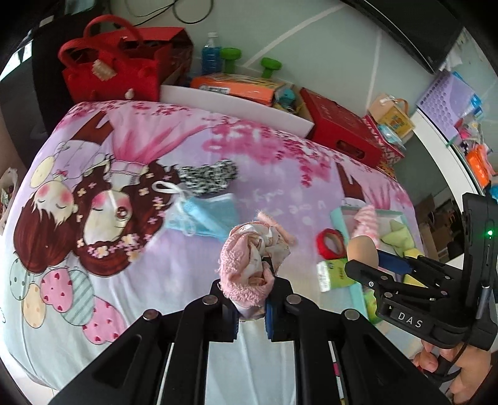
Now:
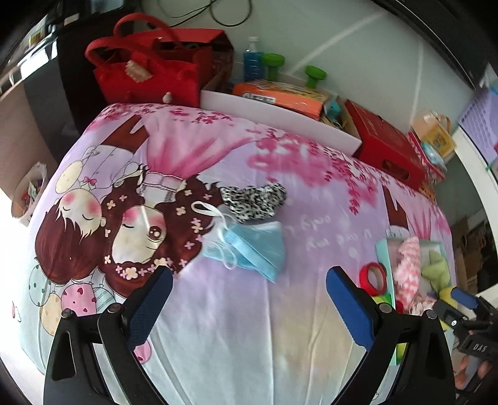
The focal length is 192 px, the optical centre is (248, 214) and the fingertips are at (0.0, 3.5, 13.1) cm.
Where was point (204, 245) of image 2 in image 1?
[166, 219]
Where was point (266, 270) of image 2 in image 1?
[221, 234]
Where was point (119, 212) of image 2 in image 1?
[89, 199]
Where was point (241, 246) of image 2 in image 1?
[197, 214]
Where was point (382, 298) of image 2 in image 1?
[342, 261]
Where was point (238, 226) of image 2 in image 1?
[194, 199]
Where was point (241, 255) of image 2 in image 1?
[199, 222]
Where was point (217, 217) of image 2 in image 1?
[175, 194]
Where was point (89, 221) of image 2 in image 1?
[63, 210]
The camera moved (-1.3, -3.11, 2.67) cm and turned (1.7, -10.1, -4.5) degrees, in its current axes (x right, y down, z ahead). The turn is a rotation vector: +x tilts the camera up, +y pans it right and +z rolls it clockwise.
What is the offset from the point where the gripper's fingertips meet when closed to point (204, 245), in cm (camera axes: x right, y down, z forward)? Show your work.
In image 1: (166, 219)
Lens distortion: small
With the camera's turn undone = (166, 219) rotated by (-1.7, 10.1, 4.5) degrees = (203, 219)
Shift in y = 219 - 245 = -26 px
Pixels from centre = 219 - 214 = 5 px
Depth = (focal length * move down - pixels from centre * move ahead) / shift = (192 * (-3.11) - 5 * 2.67) / (-26) = (-597.12 - 13.35) / (-26) = -610.47 / (-26) = 23.5 cm
Right of the camera = (x - centre x) * depth / focal length = (204 - 248) * 23.5 / 192 = -5.4 cm
Down from the camera = (y - centre y) * depth / focal length = (245 - 214) * 23.5 / 192 = 3.8 cm
Offset = (right, down, depth) - fingertips = (-5.4, 3.8, 23.5) - (0.0, 3.5, 13.1) = (-5.4, 0.3, 10.4) cm
If I closed now, would that point be between the fingertips? no
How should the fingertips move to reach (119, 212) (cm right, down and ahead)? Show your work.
In image 1: (89, 199)
Lens distortion: too large to triangulate
Depth by eye ~ 22.2 cm
Right of the camera ~ -17.8 cm
Down from the camera ~ -0.2 cm
Offset = (right, down, depth) - fingertips = (-17.8, -0.2, 22.2) - (0.0, 3.5, 13.1) = (-17.8, -3.7, 9.1) cm
If I closed now, would that point be between the fingertips? no
